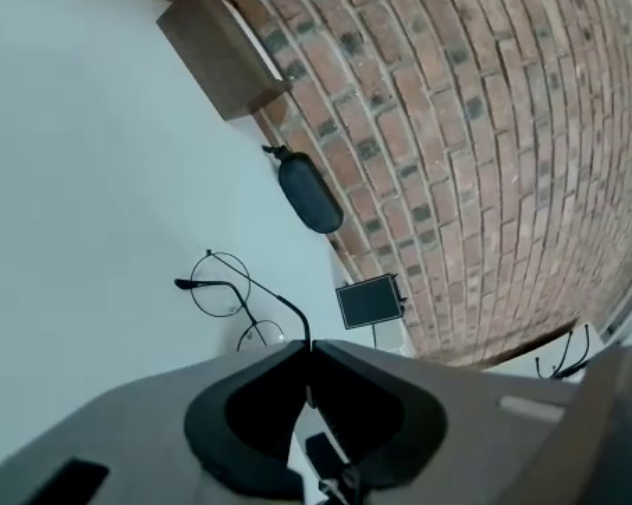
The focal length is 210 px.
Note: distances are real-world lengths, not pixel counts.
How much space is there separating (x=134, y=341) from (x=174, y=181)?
0.140 meters

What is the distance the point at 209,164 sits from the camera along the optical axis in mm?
213

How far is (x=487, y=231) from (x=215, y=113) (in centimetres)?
66.4

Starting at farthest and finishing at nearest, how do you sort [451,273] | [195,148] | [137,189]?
[451,273] → [195,148] → [137,189]

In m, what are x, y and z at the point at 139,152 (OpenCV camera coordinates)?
(-0.152, -0.085, 0.136)

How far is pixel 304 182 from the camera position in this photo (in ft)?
1.114

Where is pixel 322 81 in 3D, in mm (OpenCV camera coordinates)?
(14, -305, 308)

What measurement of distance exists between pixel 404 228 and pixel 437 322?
19.26 inches

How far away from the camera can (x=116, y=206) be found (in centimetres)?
11.4

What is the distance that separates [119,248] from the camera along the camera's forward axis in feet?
0.367

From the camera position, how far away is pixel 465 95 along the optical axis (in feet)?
0.951

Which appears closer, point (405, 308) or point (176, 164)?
point (176, 164)

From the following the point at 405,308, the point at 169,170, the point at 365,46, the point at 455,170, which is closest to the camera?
the point at 169,170

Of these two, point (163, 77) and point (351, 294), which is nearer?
point (163, 77)

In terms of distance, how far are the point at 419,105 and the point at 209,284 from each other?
0.443m

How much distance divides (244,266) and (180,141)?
0.505ft

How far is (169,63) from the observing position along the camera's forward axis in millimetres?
173

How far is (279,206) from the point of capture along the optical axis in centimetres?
33.3

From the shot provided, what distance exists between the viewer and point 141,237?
0.129 metres

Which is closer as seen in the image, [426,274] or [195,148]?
[195,148]

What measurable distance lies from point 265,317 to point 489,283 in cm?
73.7

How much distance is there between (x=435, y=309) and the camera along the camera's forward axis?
697 millimetres

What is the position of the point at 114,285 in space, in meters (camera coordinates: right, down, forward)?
(-0.130, 0.024, 0.104)
